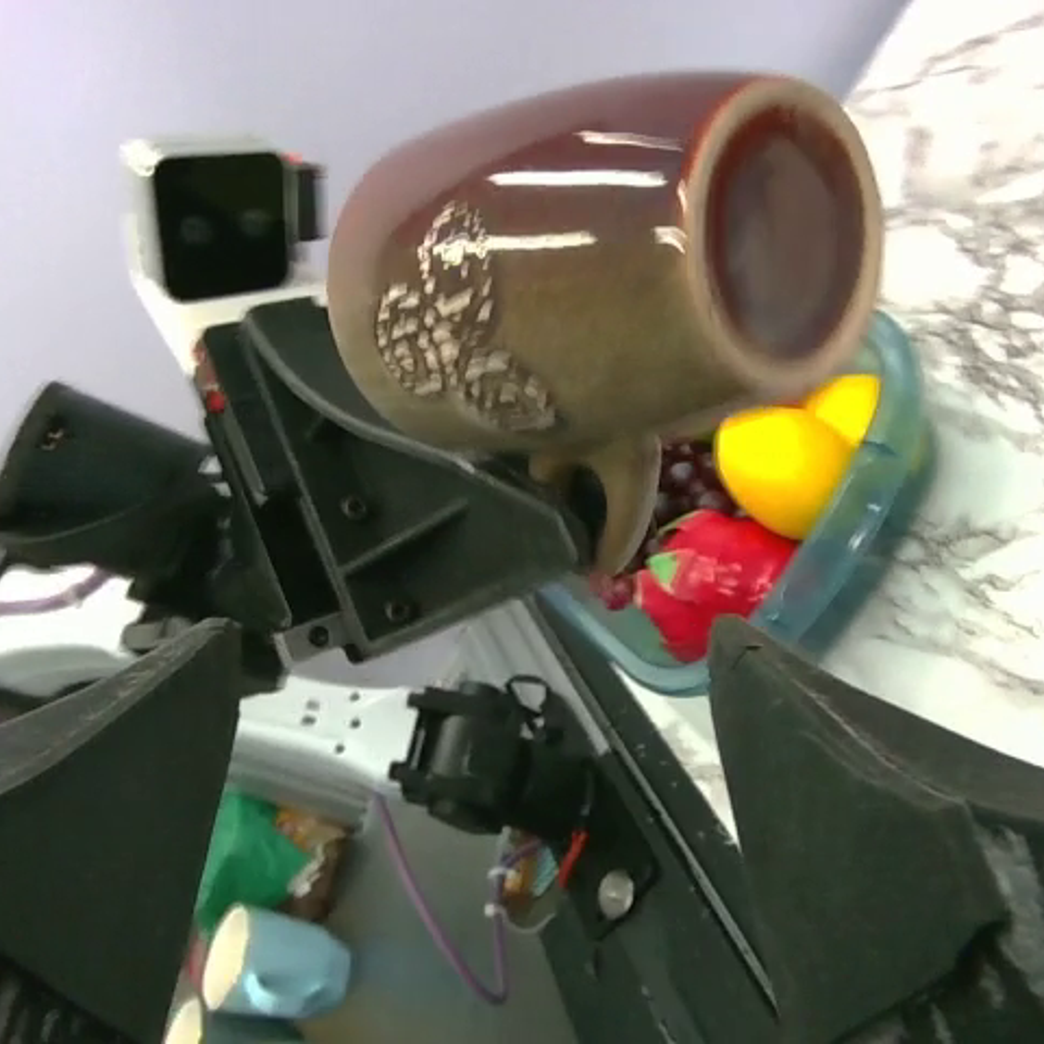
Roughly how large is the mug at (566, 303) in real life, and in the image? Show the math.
True span ≈ 8.7 cm
Edge pixels: (419, 438), (806, 85)
Span in the image = √((806 − 419)² + (438 − 85)²) = 524 px
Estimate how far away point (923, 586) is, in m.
0.463
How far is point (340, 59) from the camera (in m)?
0.638
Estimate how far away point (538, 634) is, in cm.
76.6
